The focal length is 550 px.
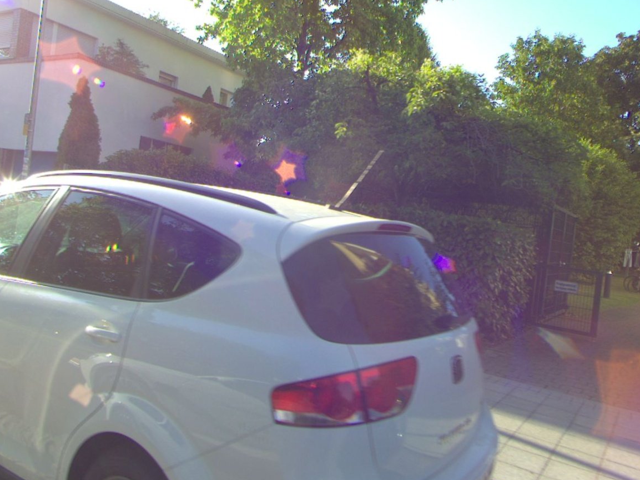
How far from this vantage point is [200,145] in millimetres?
19243

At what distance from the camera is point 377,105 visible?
326 inches

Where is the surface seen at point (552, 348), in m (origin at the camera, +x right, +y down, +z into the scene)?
(3.25, 1.46, 7.59)

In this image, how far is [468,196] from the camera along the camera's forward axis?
1097 cm

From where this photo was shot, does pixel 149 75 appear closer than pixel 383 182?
No

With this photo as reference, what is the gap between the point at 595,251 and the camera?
22575 mm

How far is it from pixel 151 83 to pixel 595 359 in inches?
583

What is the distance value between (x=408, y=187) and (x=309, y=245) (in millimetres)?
7283

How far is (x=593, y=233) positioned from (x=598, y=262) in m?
1.36

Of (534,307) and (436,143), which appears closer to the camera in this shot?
(436,143)

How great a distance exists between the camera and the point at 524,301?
860 centimetres

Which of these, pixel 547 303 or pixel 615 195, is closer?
pixel 547 303

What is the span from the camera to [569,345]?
7926 millimetres

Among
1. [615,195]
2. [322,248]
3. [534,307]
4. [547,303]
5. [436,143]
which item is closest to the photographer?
[322,248]

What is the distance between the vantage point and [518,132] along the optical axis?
25.3 ft

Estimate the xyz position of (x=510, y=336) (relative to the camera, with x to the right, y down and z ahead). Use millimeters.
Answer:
(2825, 1359, 8028)

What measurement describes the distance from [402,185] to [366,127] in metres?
1.71

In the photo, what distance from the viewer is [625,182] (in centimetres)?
2335

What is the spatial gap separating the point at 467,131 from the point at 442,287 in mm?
6008

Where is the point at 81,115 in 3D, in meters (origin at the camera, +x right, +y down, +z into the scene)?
(-4.78, -2.42, 11.11)

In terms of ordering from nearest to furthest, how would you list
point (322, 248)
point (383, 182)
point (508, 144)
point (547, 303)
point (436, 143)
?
point (322, 248) → point (436, 143) → point (508, 144) → point (547, 303) → point (383, 182)

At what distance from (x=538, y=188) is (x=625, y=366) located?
314cm

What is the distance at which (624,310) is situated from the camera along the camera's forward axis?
14.3m
